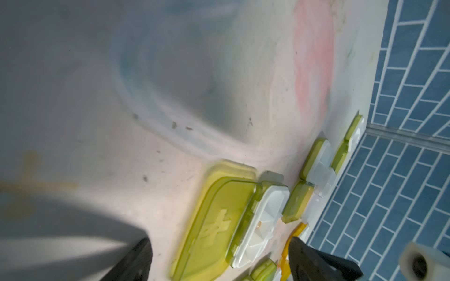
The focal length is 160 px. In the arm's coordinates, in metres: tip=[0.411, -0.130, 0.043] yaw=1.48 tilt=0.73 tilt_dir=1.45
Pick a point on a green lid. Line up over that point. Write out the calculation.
Green lid: pixel (302, 192)
Spot straight below the gripper: (194, 211)
Error right in the picture ≈ 0.204 m
Error up in the picture ≈ -0.099 m (as if seen from straight overhead; perspective puts the point's pixel above the landing spot)
Picture right, in the arm's axes = (cos(yaw), sin(yaw)) = (cos(1.48), sin(1.48)) = (0.091, 0.996)
Picture up, in the arm's axes = (-sin(yaw), cos(yaw)) = (-0.996, 0.091)
Move = error right × picture right + error up × picture up = 0.204 × (0.091, 0.996) + (-0.099) × (-0.996, 0.091) = (0.117, 0.194) m
Goal = tip + move = (0.411, -0.130) + (0.117, 0.194) = (0.528, 0.064) m
Distance to move = √(0.117² + 0.194²) = 0.227 m
Lined up before moving (within 0.02 m)? 0.227 ≥ 0.02, so no
